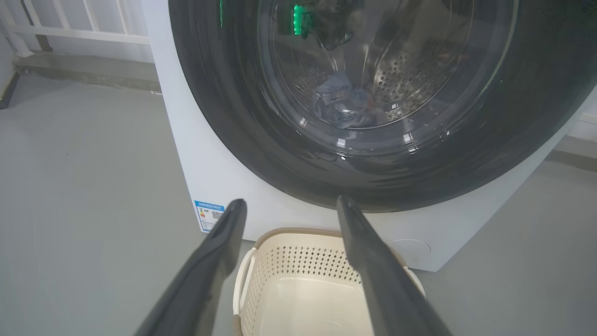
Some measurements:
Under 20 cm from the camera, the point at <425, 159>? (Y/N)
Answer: N
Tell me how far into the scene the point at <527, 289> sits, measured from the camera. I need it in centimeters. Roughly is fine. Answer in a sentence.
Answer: The z-distance from the camera to the point at <527, 289> is 51 cm.
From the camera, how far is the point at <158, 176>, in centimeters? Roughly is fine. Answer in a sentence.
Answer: The point at <158, 176> has a depth from the camera of 67 cm.
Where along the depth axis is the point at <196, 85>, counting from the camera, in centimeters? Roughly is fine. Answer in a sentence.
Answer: From the lens, the point at <196, 85> is about 28 cm away.
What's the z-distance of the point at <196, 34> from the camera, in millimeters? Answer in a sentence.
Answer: From the lens, the point at <196, 34> is about 239 mm away.
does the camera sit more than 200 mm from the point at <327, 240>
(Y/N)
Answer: Y
